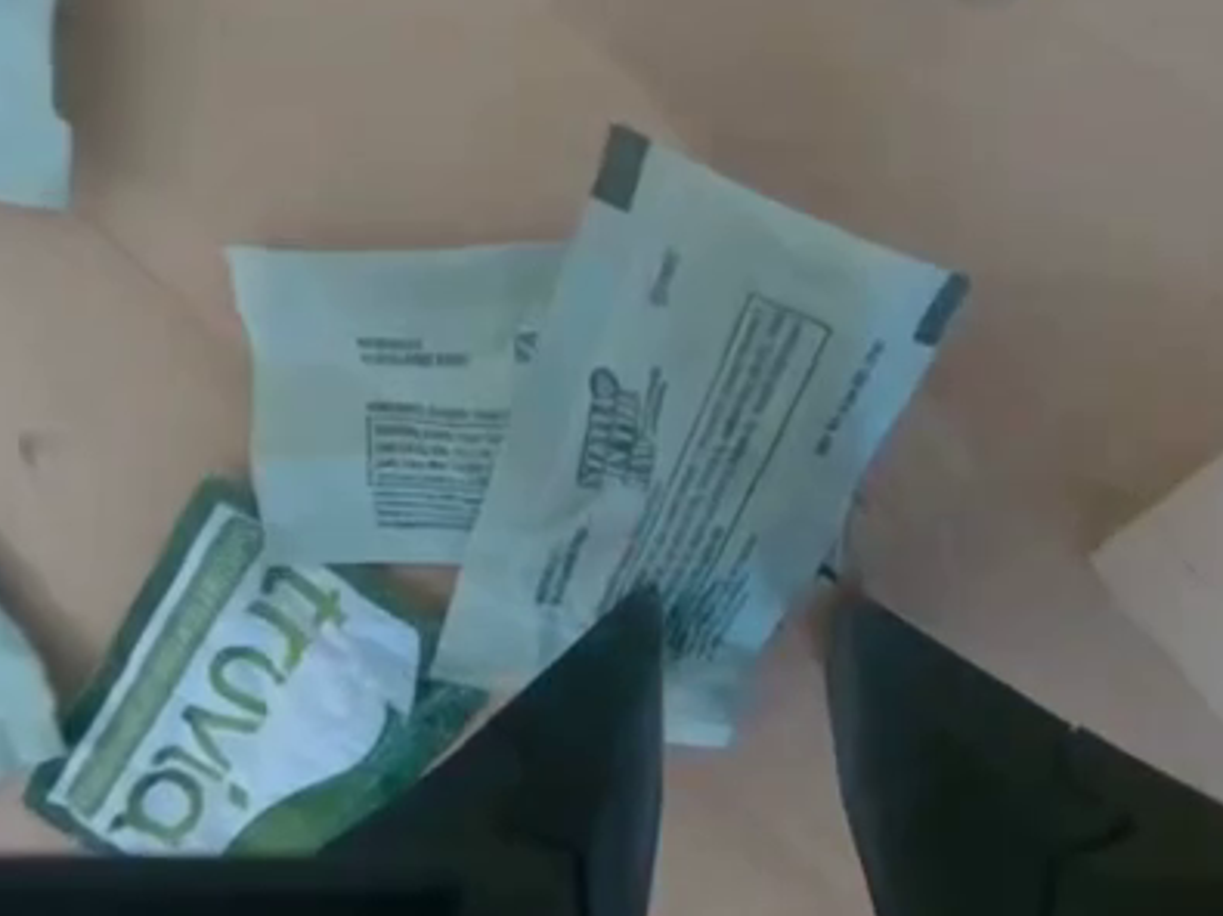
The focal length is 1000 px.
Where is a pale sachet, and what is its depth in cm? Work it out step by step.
Pixel: (741, 332)
Opposite edges: (517, 395), (837, 536)
Apparent size = √((837 − 517)² + (536 − 395)²) = 350 px
Actual size ≈ 3.4 cm
Distance = focal length × actual size / apparent size = 1000 × 3.4 / 350 = 9.7 cm
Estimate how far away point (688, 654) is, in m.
0.103
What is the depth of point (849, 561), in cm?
9.8
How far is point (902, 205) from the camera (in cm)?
8.7
